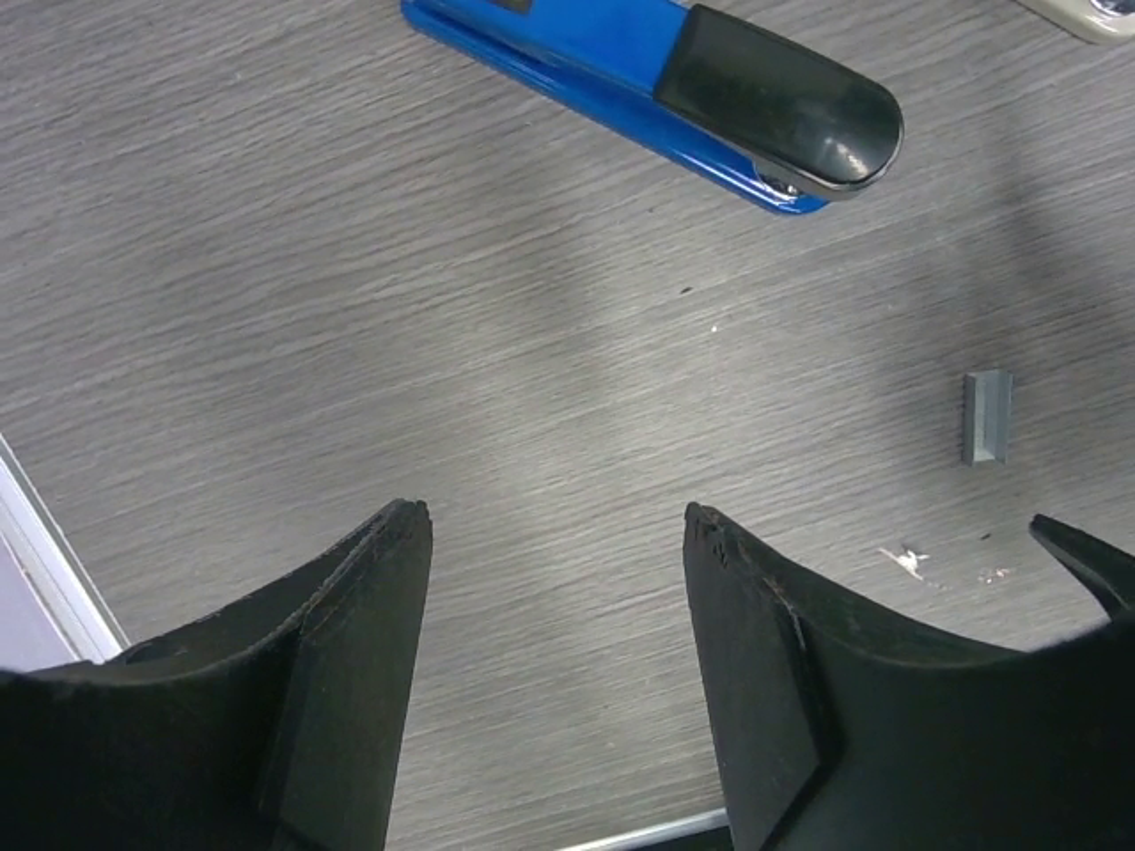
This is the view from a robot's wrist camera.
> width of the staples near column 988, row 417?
Approx. 18 millimeters
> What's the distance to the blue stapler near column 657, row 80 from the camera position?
Approx. 178 millimeters
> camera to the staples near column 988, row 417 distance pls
Approx. 255 millimeters
